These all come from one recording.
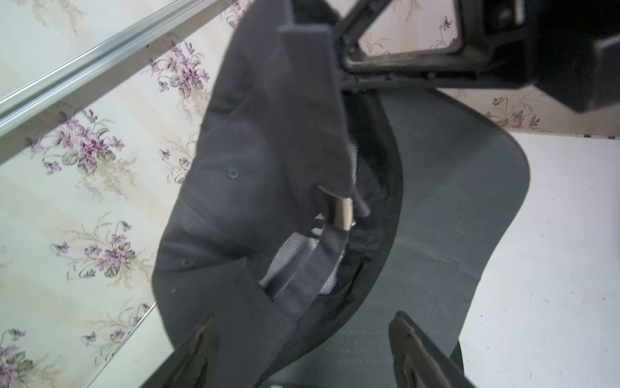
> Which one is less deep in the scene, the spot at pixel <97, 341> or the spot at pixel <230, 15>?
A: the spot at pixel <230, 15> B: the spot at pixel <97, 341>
B
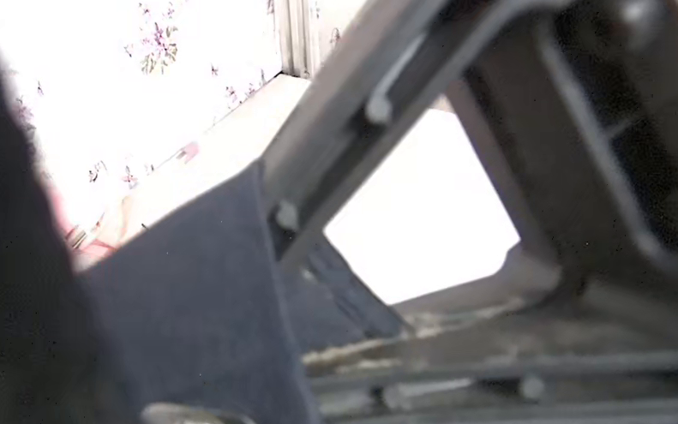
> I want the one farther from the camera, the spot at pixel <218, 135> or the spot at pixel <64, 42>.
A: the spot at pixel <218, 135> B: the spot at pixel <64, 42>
A
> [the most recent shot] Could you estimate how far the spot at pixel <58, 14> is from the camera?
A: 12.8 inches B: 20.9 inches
B
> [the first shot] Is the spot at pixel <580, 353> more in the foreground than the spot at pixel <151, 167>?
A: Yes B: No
A
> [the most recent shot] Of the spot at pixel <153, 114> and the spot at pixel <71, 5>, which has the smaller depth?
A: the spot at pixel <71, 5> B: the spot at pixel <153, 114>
A
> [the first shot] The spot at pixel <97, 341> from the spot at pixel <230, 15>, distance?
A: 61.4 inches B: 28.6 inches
B
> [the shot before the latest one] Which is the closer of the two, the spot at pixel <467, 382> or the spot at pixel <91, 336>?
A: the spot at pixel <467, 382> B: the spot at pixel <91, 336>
A
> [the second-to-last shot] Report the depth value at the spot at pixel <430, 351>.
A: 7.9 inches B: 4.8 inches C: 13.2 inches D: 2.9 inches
D
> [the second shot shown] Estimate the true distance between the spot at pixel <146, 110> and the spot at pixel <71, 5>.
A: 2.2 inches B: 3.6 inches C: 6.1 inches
C
